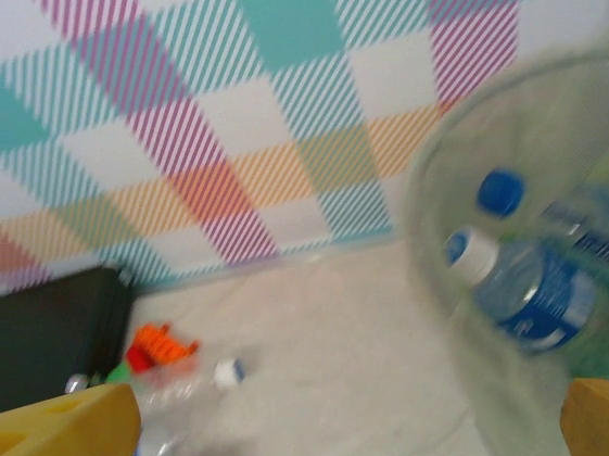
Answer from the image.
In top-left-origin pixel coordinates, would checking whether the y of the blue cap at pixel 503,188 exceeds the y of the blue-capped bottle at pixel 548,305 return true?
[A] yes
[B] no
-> [B] no
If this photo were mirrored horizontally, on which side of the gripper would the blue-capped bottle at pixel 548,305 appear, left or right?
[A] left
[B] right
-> [A] left
